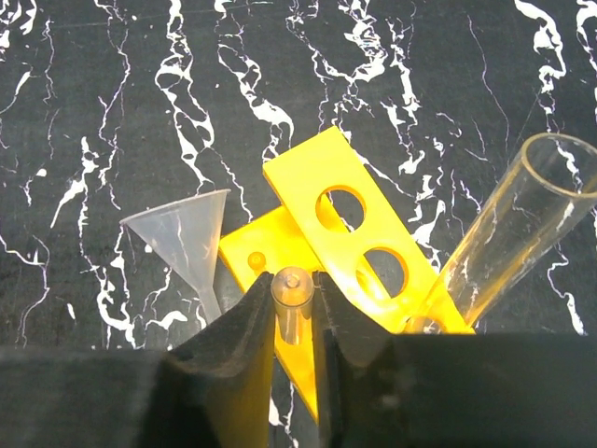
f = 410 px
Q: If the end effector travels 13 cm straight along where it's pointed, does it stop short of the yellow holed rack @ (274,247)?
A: no
